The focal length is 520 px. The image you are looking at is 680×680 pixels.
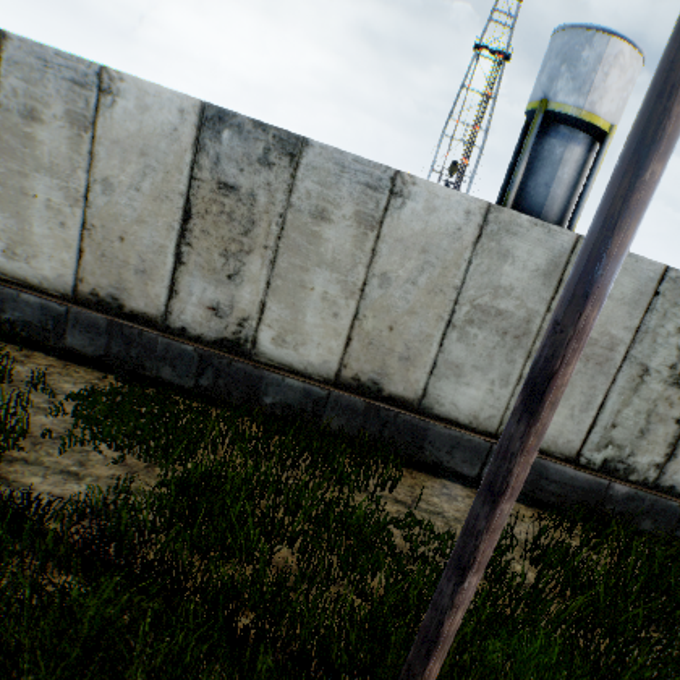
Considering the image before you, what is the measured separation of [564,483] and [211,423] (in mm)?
4949

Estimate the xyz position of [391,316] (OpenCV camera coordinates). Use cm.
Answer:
(71, -30, 700)

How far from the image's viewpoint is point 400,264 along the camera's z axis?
6.85 m

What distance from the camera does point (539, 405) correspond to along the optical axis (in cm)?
253

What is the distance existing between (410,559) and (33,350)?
238 inches

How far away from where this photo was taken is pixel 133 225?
287 inches

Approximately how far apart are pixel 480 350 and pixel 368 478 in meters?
2.29

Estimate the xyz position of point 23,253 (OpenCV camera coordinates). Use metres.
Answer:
(-4.12, -1.09, 7.61)

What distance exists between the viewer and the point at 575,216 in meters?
22.8

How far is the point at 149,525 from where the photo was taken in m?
4.86

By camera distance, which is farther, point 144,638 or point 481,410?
point 481,410

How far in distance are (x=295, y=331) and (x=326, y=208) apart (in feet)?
5.43

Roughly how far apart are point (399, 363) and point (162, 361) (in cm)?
329

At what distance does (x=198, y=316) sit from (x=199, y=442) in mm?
2063

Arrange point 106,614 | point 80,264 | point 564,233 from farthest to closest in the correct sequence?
point 80,264 > point 564,233 > point 106,614

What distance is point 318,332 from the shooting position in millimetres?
7201

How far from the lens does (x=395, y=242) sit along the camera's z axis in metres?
6.80

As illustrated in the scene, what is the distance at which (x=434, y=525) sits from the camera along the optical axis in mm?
6071

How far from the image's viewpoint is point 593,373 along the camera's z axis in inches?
264

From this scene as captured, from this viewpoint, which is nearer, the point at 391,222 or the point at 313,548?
the point at 313,548

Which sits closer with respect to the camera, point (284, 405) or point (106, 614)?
point (106, 614)

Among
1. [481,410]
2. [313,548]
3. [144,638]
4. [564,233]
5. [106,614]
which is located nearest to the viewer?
[144,638]

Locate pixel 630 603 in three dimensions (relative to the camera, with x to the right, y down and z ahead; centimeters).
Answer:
(304, 275, 484)
